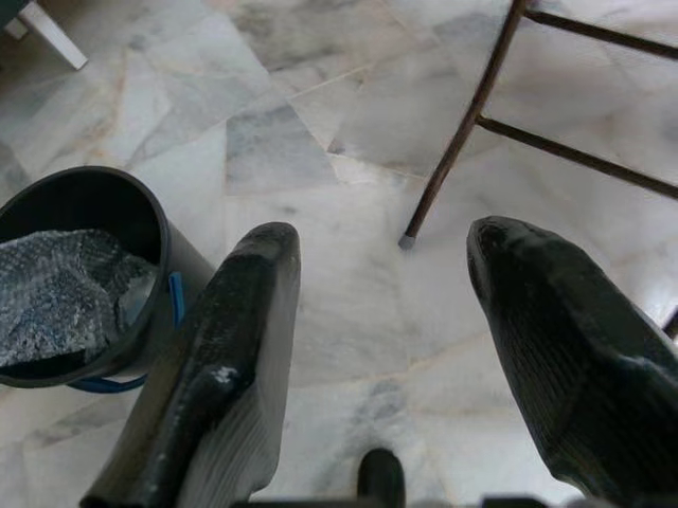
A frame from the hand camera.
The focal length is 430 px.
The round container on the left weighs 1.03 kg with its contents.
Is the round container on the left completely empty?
No, it has crumpled, see-through plastic inside it.

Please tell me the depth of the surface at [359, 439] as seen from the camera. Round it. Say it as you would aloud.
Sixty-nine centimetres

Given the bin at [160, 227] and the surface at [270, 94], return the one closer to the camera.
The bin at [160, 227]

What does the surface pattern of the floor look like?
It looks like pale marble with grey veins and patches, laid in irregular pieces.

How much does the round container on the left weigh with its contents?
1.03 kg

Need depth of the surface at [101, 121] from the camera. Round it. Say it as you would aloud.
One hundred centimetres

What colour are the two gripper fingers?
Black

